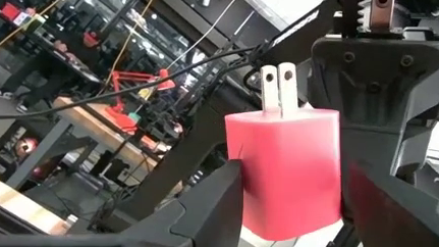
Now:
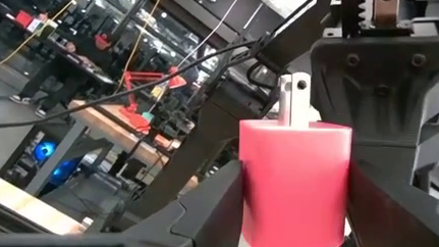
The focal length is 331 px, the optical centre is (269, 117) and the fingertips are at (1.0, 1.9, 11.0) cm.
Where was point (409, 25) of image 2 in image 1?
[401, 31]
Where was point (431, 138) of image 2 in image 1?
[415, 136]
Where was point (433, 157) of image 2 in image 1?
[417, 158]
